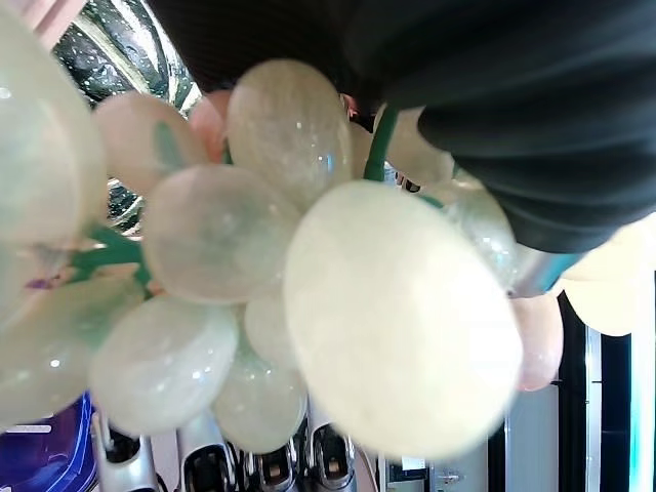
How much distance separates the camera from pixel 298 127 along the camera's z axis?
61 millimetres

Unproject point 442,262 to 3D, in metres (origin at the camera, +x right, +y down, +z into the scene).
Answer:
(0.019, 0.000, 0.055)

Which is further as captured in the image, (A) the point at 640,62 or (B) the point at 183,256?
(B) the point at 183,256

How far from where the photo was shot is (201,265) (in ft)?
0.201

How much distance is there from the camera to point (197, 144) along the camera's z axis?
64 mm

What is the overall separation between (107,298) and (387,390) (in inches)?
2.15

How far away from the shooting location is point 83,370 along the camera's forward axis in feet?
0.199

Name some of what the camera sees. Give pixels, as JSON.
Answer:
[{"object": "pale grapes", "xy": [400, 319]}]

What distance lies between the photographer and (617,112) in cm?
4.3

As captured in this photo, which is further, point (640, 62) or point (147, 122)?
point (147, 122)

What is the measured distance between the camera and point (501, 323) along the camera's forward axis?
5.7 centimetres

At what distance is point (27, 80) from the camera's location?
0.050 metres

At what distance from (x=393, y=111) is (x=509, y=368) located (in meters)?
0.052

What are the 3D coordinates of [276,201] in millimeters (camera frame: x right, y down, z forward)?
(-11, -12, 60)

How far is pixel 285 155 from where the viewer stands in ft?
0.200

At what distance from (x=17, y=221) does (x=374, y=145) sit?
6.4cm

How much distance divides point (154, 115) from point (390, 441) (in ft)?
0.241
